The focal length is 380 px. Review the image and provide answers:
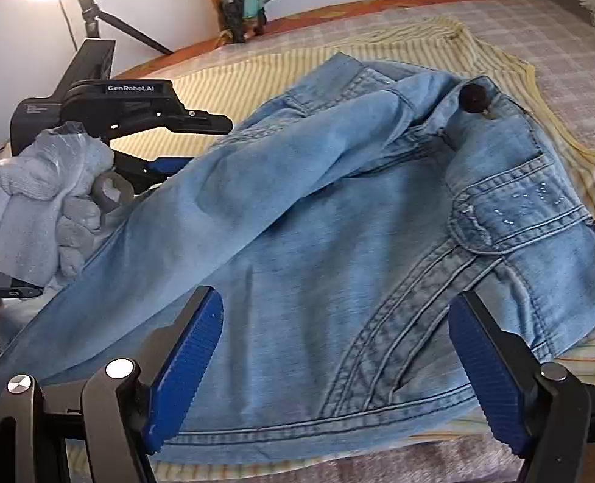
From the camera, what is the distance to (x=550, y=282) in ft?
0.615

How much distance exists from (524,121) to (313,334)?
0.210 meters

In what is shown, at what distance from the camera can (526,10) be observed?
410 millimetres

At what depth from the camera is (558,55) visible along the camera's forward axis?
33.2 cm

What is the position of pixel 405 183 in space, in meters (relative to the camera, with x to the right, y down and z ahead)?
(0.080, -0.043, 0.273)

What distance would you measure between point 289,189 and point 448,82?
157 mm

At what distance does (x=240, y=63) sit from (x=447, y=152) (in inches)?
13.30

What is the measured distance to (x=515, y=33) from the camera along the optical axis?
14.88 inches

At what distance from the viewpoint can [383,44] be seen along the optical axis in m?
0.408

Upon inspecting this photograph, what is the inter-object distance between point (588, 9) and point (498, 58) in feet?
0.798

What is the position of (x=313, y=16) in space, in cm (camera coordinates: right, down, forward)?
(2.0, -36.7, 54.5)

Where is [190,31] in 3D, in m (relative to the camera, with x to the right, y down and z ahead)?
(-0.203, -0.372, 0.594)

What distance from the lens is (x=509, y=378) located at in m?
0.068

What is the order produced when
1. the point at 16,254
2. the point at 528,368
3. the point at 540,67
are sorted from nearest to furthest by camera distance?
the point at 528,368, the point at 16,254, the point at 540,67

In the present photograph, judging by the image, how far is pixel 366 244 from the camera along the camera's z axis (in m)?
0.250

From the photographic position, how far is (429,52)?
1.252 feet

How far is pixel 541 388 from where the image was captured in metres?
0.063

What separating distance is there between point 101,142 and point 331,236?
0.169 m

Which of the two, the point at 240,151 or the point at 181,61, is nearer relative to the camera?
the point at 240,151

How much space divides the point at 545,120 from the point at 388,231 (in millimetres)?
193

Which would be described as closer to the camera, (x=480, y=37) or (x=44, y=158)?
(x=44, y=158)

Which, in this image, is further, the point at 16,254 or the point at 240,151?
the point at 240,151

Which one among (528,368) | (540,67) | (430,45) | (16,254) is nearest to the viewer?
(528,368)
